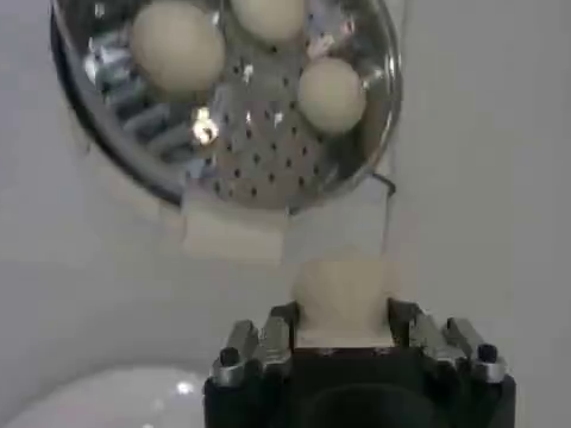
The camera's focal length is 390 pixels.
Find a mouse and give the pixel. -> no mouse in this image
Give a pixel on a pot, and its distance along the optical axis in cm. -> (230,104), 37.3 centimetres
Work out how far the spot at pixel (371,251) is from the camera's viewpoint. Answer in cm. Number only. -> 60.2
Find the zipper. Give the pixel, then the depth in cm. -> zipper not found
